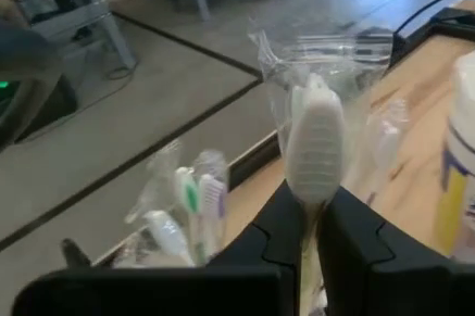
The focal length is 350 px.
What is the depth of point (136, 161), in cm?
201.6
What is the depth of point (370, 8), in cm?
302.3
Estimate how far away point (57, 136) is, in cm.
240.9
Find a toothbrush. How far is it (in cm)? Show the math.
Position in the image: (164, 229)
Endpoints: (160, 247), (180, 231)
Apparent size = √((180 − 160)² + (247 − 231)²) = 26 px
Actual size ≈ 1.5 cm
Depth = focal length × actual size / apparent size = 350 × 1.5 / 26 = 20.2 cm
